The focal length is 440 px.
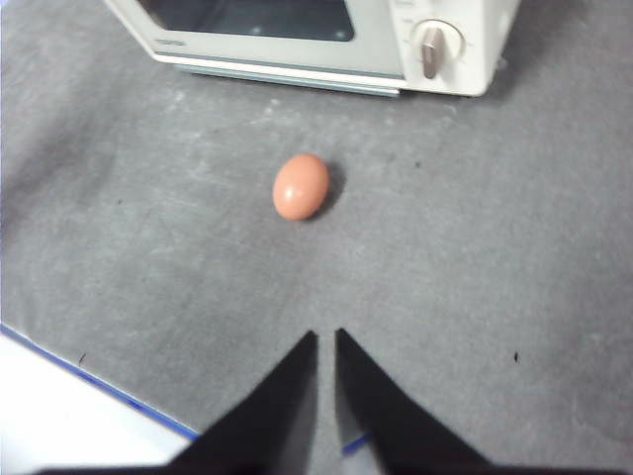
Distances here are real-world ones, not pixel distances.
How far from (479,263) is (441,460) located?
26.9 cm

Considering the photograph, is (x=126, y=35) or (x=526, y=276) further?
(x=126, y=35)

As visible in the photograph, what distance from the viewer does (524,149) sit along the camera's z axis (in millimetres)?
344

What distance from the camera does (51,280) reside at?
439 mm

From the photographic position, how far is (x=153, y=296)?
1.291 feet

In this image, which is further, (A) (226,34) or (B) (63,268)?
(B) (63,268)

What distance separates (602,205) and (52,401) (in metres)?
0.46

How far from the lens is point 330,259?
356mm

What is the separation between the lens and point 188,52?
46.8cm

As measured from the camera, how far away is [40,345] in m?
0.41

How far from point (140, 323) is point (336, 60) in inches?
11.05

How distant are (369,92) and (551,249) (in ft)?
0.66

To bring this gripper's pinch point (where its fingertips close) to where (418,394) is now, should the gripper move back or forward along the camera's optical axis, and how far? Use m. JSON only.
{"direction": "forward", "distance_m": 0.171}

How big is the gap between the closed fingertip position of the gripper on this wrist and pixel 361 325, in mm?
207

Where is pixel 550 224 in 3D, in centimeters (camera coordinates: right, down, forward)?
(15.8, -0.8, 31.4)

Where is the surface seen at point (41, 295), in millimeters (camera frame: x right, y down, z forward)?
(-275, 58, 435)

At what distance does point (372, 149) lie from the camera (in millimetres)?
389

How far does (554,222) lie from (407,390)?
0.15 meters

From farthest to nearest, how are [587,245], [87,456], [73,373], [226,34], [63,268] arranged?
[63,268] → [226,34] → [73,373] → [87,456] → [587,245]

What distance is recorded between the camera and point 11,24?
27.90 inches

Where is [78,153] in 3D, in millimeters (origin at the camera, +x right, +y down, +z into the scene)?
(-280, -94, 512)

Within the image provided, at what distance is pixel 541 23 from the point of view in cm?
38.9

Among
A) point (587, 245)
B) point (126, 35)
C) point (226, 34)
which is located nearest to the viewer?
point (587, 245)

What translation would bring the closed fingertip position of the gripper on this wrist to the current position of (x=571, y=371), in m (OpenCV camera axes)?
(0.149, 0.053, 0.150)

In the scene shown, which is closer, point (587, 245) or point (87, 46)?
point (587, 245)

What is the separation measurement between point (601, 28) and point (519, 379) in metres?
0.30

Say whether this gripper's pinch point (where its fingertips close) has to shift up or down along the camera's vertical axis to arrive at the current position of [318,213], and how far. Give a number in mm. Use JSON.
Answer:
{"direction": "up", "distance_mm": 49}
